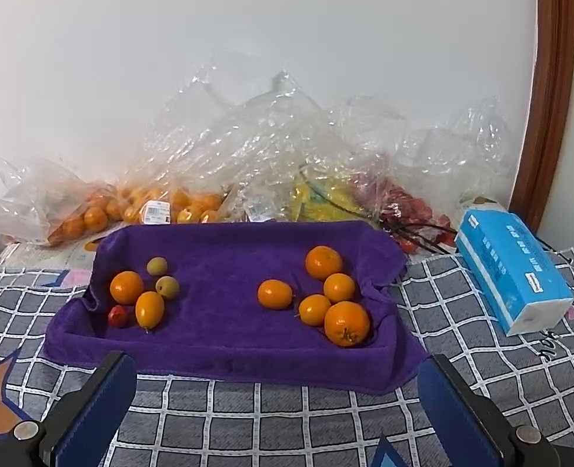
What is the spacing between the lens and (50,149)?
0.559 metres

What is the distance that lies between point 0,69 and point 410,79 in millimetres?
721

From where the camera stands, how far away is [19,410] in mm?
261

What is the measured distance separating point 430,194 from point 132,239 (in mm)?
429

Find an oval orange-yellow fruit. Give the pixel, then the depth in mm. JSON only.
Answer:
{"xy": [149, 309], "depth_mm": 356}

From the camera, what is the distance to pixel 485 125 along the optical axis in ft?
1.528

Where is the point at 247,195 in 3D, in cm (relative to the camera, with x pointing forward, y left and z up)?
(50.7, 5.5, 5.3)

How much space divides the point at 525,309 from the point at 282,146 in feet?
1.214

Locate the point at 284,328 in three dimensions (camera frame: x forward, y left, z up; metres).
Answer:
(0.361, 0.002, -0.097)

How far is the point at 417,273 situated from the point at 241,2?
44.7 centimetres

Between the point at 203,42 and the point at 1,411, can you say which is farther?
the point at 203,42

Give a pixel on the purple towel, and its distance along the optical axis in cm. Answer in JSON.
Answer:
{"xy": [212, 325], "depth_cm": 36.7}

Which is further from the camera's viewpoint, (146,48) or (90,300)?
(146,48)

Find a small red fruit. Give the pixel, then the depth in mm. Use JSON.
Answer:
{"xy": [117, 315], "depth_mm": 353}

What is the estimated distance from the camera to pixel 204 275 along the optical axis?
43.4cm

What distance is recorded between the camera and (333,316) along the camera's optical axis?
1.087 ft

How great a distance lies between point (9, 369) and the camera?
300 millimetres

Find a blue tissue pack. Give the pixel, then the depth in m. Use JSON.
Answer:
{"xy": [512, 280], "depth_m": 0.322}

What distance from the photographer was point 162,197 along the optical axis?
52.8 cm

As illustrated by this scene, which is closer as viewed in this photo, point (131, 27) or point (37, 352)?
point (37, 352)

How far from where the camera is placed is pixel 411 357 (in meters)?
0.314
